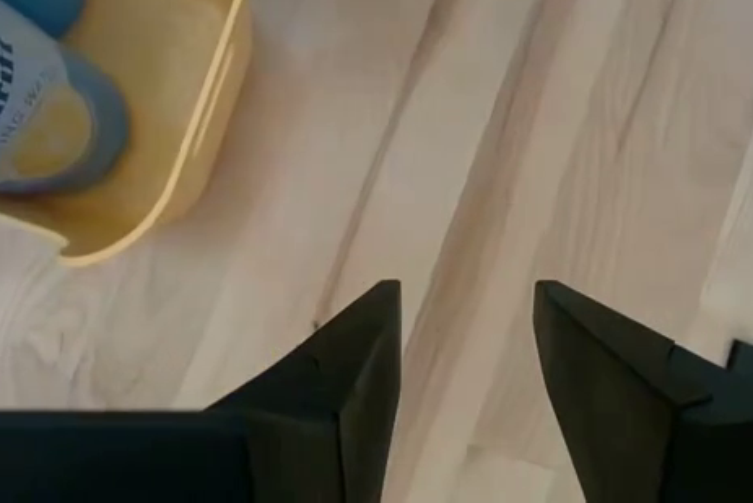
end effector centering move for the yellow tray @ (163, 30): 13 centimetres to the left, then 5 centimetres up
the yellow tray along-axis offset from the jaw tips: 17 centimetres
